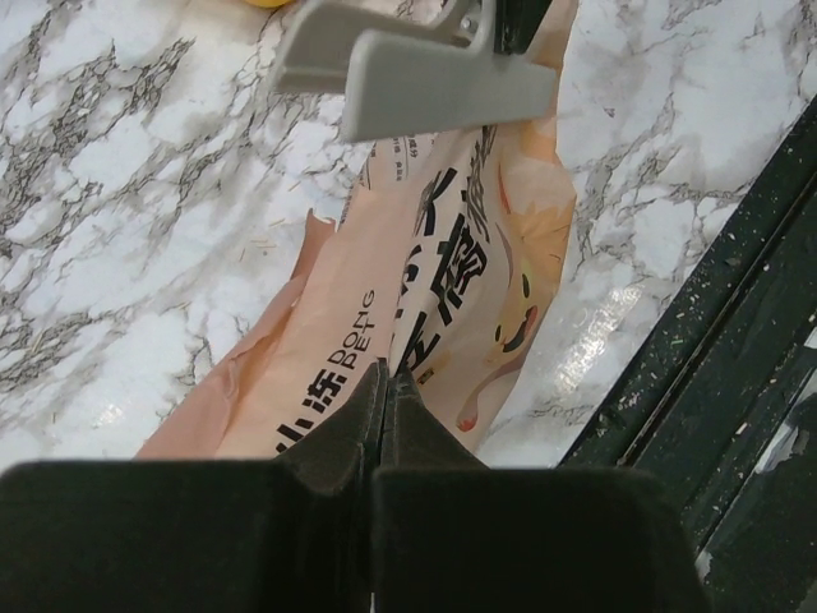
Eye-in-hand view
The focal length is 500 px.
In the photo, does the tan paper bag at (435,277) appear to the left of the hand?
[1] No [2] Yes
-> 1
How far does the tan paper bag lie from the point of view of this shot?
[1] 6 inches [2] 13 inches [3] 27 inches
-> 1
